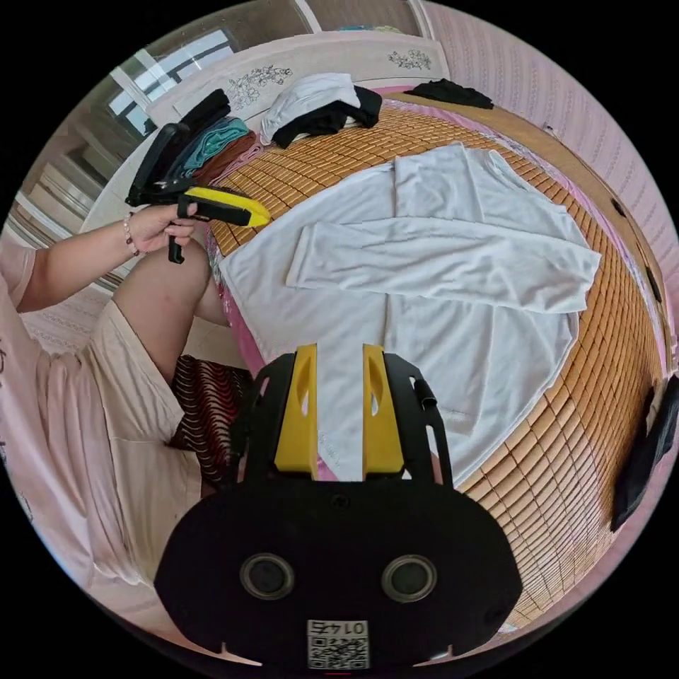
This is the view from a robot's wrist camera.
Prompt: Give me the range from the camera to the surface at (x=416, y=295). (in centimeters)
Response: 23.1 cm.

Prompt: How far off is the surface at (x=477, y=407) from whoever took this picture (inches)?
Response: 7.3 in.

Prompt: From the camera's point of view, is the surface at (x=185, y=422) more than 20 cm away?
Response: Yep.

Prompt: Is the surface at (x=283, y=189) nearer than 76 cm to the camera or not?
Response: Yep.

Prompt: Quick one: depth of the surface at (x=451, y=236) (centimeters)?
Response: 24.2 cm.

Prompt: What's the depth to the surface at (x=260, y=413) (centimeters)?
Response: 7.4 cm.

